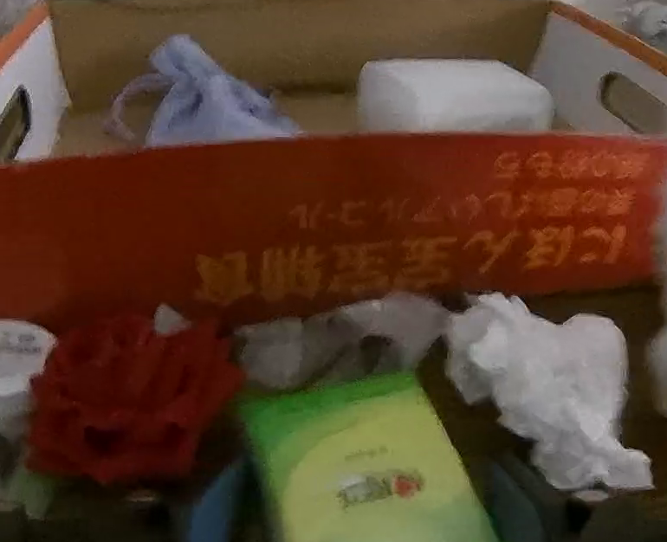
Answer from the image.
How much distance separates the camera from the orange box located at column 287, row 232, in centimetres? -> Around 19.5 cm.
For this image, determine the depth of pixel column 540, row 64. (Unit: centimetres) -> Pixel column 540, row 64 sits about 41.5 cm away.
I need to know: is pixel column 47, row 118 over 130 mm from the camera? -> yes
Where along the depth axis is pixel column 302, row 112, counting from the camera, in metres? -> Estimated at 0.377 m.
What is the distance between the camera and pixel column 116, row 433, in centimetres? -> The depth is 14.9 cm.
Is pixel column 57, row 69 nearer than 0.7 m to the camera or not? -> yes
